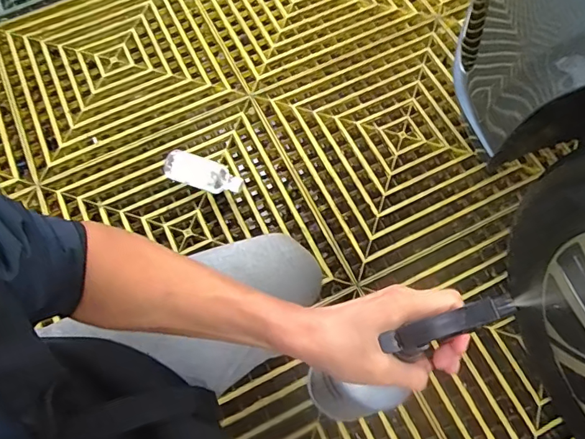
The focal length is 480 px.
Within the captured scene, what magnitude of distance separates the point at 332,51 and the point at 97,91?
53.3cm

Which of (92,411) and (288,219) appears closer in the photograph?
(92,411)

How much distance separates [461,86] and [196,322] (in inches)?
23.17

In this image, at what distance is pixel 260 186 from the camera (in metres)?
1.008

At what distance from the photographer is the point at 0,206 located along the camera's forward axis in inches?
12.98

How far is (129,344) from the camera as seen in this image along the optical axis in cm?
52.4

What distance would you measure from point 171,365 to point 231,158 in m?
0.582

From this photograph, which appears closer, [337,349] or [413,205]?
[337,349]

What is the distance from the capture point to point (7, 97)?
100.5cm

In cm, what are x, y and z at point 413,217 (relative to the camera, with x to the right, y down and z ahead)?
(24.1, -0.3, 96.7)

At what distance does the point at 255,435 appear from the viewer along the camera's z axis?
79.8 centimetres

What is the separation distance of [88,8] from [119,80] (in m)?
0.199

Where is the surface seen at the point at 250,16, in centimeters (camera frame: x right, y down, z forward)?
(-10.0, -48.8, 116.4)

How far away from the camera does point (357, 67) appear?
1.115 meters

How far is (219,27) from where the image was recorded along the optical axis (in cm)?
114.4

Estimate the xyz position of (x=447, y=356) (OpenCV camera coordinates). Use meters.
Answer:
(0.125, 0.111, 0.390)

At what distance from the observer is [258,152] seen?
1.037 m

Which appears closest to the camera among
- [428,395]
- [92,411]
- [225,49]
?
[92,411]

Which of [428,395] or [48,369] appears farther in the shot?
[428,395]

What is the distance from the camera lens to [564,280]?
26.27 inches

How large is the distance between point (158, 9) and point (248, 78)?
27.4 cm

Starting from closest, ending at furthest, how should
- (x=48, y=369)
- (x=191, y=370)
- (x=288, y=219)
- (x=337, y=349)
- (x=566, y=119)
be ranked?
(x=48, y=369)
(x=337, y=349)
(x=191, y=370)
(x=566, y=119)
(x=288, y=219)

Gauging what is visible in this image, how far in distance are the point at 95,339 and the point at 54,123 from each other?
65.5 centimetres
